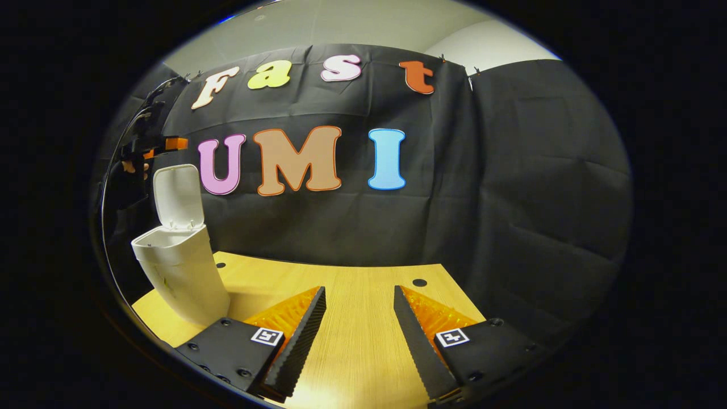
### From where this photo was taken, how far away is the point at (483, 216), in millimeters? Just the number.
739

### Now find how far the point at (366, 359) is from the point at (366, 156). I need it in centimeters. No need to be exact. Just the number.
75

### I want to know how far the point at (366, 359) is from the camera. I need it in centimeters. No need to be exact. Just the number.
31

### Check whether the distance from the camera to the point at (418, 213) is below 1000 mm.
Yes.

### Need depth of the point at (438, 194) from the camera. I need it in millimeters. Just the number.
745

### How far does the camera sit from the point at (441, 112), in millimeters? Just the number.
628

